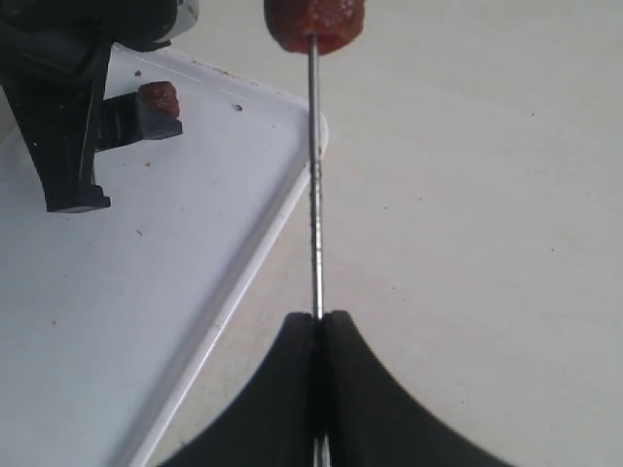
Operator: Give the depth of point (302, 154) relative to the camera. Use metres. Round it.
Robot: Looks like 0.29m.
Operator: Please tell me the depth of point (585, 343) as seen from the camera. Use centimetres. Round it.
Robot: Estimated at 23cm.
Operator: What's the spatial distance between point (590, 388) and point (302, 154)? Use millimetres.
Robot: That's roughly 191mm.
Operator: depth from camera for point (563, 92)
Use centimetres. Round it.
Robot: Somewhere near 29cm.
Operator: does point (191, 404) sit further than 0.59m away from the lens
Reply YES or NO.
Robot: NO.
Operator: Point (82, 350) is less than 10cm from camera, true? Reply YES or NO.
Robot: NO.
